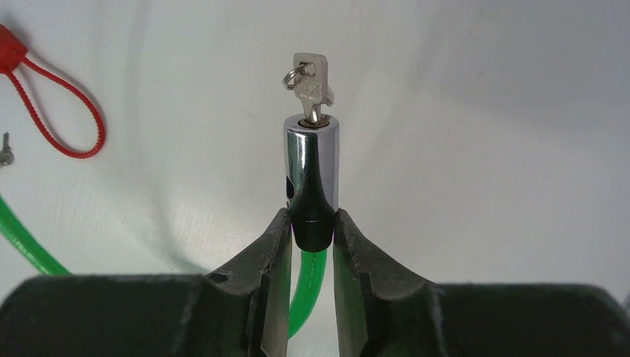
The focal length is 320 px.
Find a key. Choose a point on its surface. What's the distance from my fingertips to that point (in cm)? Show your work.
Where the fingertips would meet: pixel (314, 215), depth ≈ 14.9 cm
Key: pixel (5, 154), depth ≈ 31.9 cm
Forward = object depth - fingertip depth = 31.9 - 14.9 = 17.0 cm
Right of the fingertips ≈ -31.2 cm
Down from the fingertips ≈ -4.1 cm
Total distance = √(forward² + right² + down²) = √(17.0² + (-31.2)² + (-4.1)²) = 35.8 cm
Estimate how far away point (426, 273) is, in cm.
27.9
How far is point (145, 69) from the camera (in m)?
0.28
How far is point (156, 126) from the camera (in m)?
0.29
